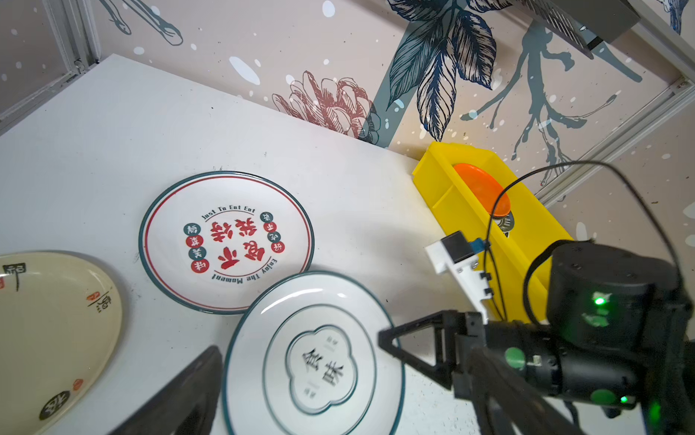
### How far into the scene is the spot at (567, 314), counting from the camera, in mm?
The spot at (567, 314) sits about 192 mm away.

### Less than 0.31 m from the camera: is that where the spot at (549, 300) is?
yes

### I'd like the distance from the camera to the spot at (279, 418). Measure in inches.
Around 9 in.

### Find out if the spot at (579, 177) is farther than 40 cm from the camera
yes

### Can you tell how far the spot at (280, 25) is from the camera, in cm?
46 cm from the camera.

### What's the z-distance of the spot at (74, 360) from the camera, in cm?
Roughly 21 cm.

